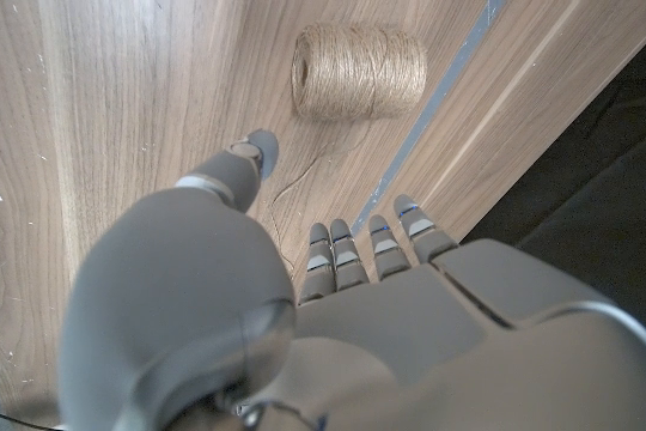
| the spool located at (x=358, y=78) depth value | 0.218 meters |
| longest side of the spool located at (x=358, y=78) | 0.117 meters |
